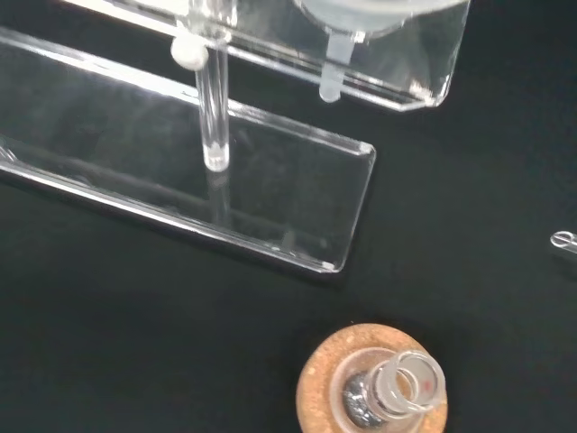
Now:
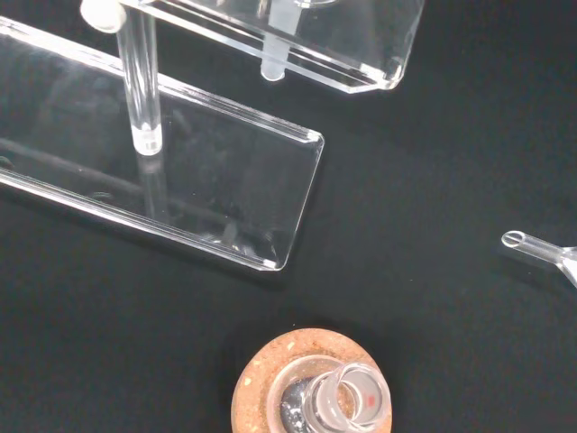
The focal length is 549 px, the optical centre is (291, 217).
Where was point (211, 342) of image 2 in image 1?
[277, 338]
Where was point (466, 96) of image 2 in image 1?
[511, 103]
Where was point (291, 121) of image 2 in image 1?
[345, 135]
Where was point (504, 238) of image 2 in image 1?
[553, 238]
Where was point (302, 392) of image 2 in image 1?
[362, 382]
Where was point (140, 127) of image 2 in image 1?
[210, 147]
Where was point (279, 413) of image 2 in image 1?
[342, 401]
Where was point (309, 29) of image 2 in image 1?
[362, 58]
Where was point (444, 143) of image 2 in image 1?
[490, 150]
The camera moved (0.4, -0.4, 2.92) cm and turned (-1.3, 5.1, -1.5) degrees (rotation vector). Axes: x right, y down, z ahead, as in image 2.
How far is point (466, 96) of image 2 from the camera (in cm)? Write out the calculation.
Same point in image 1: (511, 103)
Lens distortion: small
Without the rotation = (511, 103) rotated by (1.3, -5.1, 1.5) degrees = (460, 99)
Parallax in x = 460 - 466 = -6 px, too small to triangulate
Depth ~ 38.8 cm
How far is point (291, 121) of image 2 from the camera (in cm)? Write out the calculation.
Same point in image 1: (345, 135)
Lens distortion: small
Without the rotation = (345, 135) rotated by (1.3, -5.1, 1.5) degrees = (298, 123)
Parallax in x = 298 - 291 = 7 px, too small to triangulate
Depth ~ 35.4 cm
